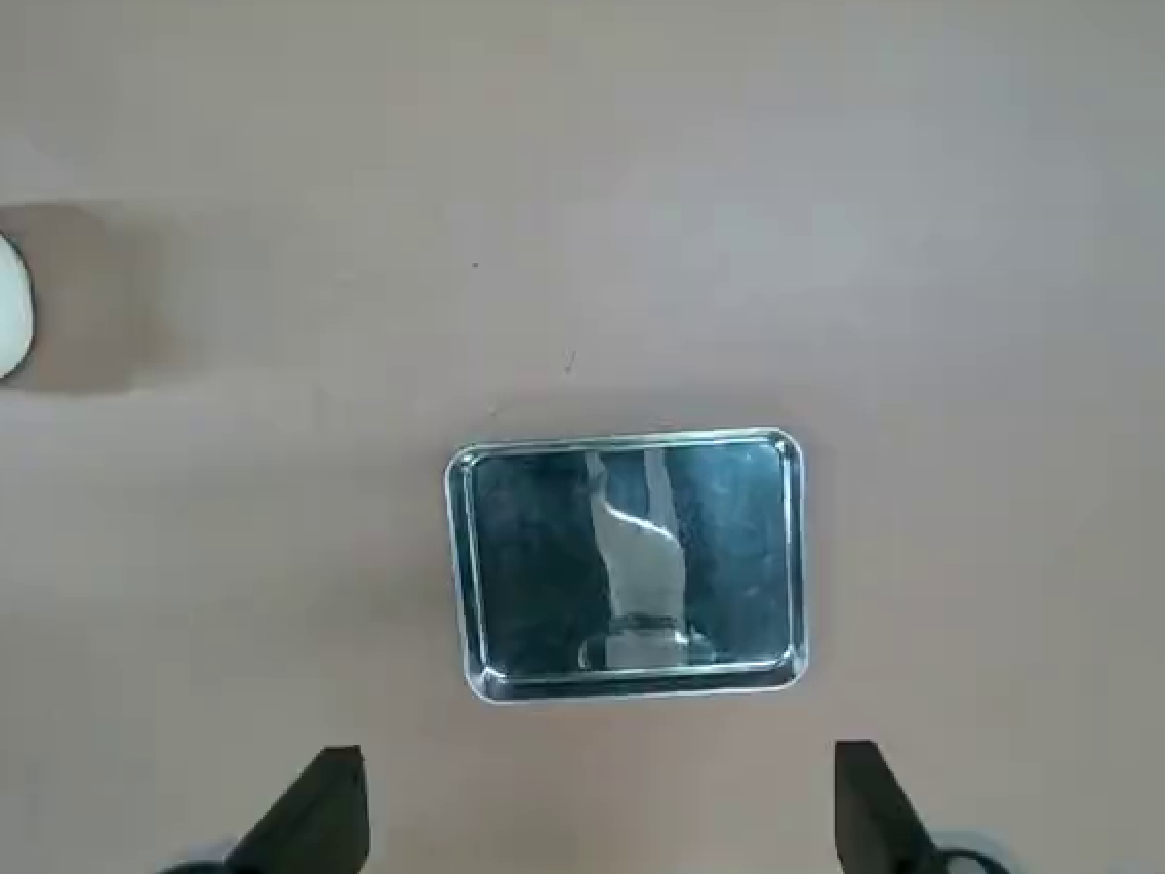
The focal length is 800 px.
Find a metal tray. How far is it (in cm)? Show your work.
Position in the image: (632, 563)
Edge pixels: (456, 575), (802, 557)
Apparent span = √((802 - 456)² + (575 - 557)²) = 346 px
Actual span ≈ 26.6 cm
Distance = focal length × actual span / apparent span = 800 × 26.6 / 346 = 61.5 cm
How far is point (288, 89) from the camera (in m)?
0.56
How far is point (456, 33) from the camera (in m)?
0.55
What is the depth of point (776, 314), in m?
0.58
